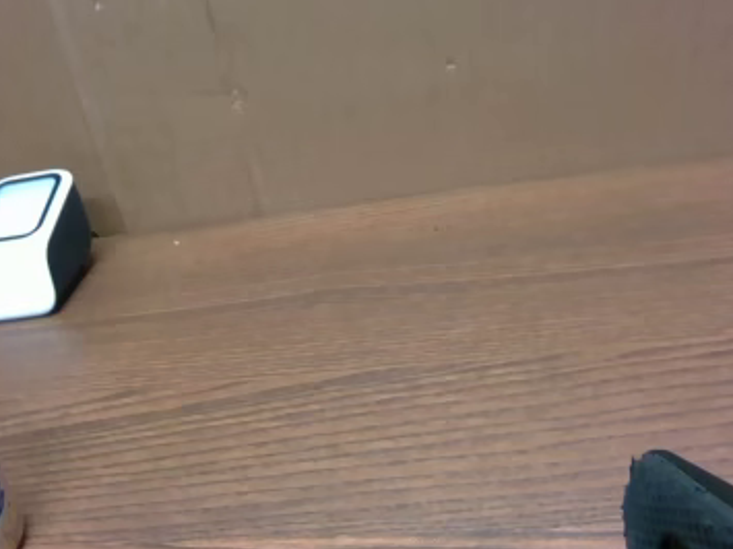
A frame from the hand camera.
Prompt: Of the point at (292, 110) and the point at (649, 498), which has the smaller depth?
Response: point at (649, 498)

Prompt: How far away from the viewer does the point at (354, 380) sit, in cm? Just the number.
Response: 40.8

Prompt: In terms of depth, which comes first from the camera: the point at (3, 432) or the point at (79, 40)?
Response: point at (3, 432)

